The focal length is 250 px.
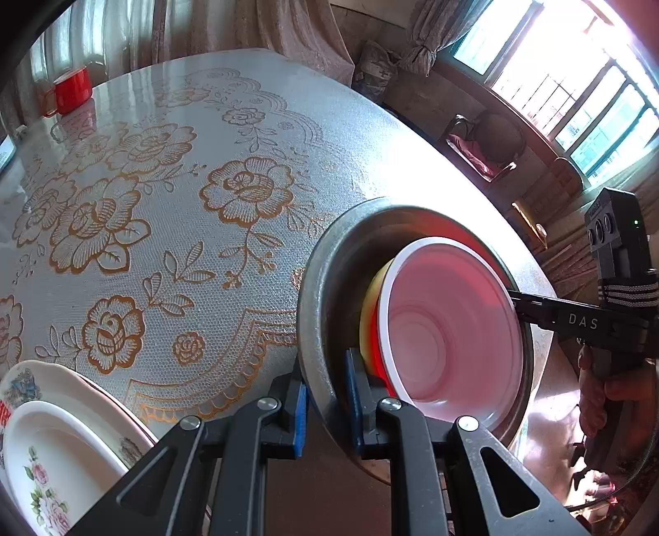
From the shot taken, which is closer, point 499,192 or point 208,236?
point 208,236

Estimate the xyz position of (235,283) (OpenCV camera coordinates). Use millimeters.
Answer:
(-63, -3, 167)

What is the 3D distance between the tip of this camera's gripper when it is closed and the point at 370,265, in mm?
59

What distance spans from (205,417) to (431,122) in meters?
2.546

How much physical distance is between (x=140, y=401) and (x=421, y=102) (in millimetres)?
2614

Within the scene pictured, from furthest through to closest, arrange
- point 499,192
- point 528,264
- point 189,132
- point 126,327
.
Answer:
point 499,192 → point 528,264 → point 189,132 → point 126,327

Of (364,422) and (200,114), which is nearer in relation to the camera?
(364,422)

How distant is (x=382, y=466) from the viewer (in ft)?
0.284

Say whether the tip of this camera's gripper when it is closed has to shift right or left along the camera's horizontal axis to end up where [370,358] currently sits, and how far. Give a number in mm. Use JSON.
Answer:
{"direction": "right", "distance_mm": 19}

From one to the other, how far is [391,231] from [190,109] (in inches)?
12.89

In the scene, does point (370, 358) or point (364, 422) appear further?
point (370, 358)

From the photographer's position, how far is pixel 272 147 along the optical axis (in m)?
0.243

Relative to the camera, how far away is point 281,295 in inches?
6.78

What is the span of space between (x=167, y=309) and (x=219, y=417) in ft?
0.256

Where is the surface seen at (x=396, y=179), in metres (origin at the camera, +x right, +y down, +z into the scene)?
(0.082, -0.128, 0.275)

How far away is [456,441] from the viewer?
6.1 cm

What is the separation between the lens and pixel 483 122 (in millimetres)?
1418

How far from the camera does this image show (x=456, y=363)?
159mm

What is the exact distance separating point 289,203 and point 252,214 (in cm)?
3.6

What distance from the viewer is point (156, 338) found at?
0.440ft

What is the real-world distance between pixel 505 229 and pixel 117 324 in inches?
19.01

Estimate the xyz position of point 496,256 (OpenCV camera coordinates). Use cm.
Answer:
(13.3, -2.5, 16.6)

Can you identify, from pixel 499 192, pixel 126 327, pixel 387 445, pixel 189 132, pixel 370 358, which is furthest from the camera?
pixel 499 192

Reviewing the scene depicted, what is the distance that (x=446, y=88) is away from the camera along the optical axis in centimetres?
149.6

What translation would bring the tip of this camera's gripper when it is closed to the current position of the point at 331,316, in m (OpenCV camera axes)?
(0.003, -0.020, 0.000)

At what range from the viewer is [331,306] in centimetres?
13.1

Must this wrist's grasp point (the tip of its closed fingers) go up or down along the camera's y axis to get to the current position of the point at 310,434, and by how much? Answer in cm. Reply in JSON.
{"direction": "down", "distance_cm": 5.5}
